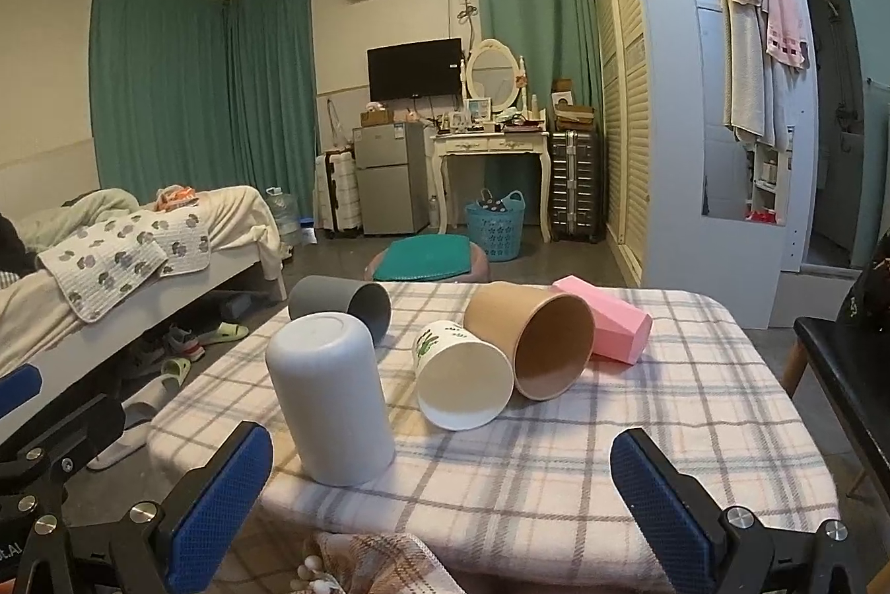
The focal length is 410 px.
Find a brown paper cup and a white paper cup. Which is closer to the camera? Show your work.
Brown paper cup: at (544, 328), depth ≈ 35.0 cm
White paper cup: at (463, 379), depth ≈ 29.1 cm
Depths: 29.1 < 35.0
Closer: white paper cup
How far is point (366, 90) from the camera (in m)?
2.834
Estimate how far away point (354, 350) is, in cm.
23.2
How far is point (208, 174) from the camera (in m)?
3.012
